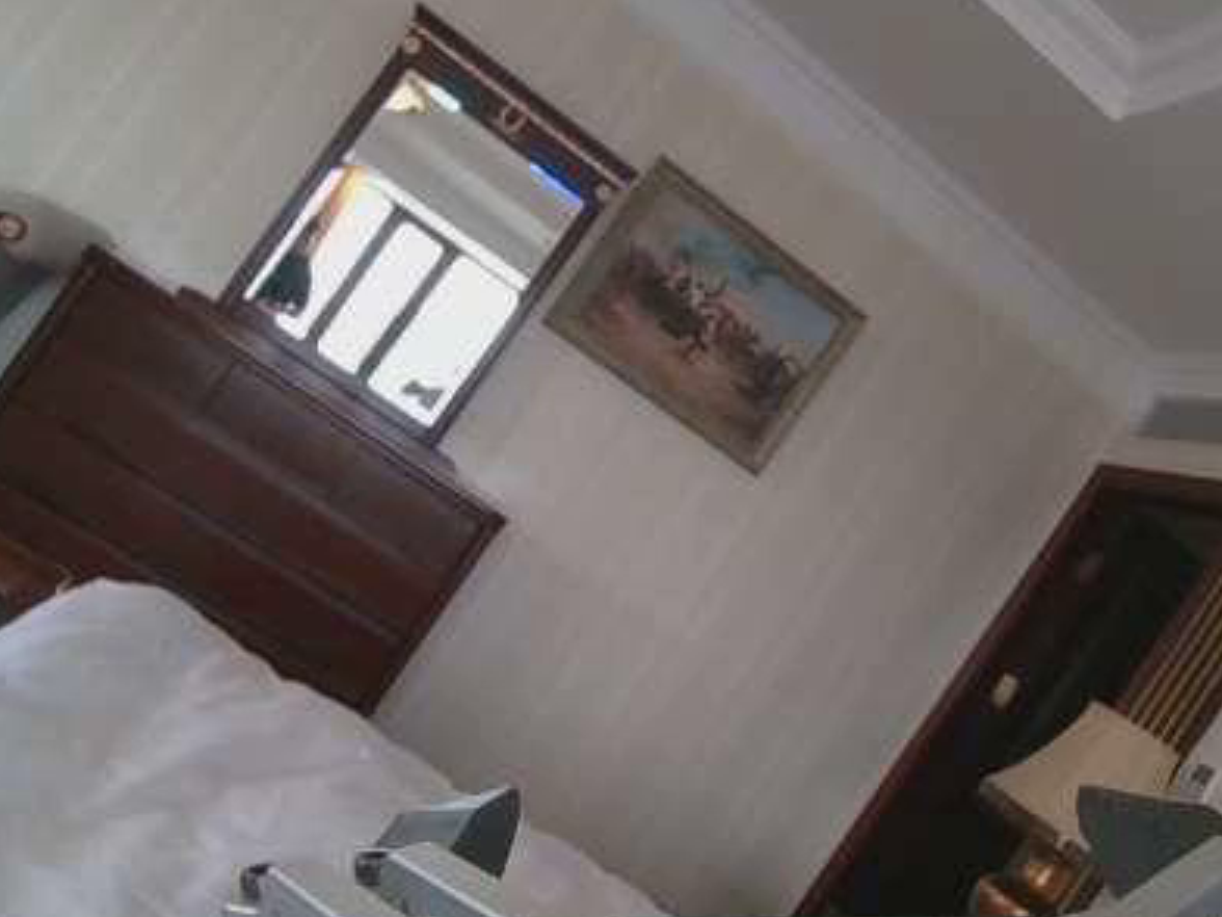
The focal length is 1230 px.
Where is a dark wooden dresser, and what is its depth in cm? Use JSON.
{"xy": [157, 450], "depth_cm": 288.4}
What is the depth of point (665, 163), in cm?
353.5
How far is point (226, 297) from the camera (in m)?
3.257
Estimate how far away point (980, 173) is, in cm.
357.1
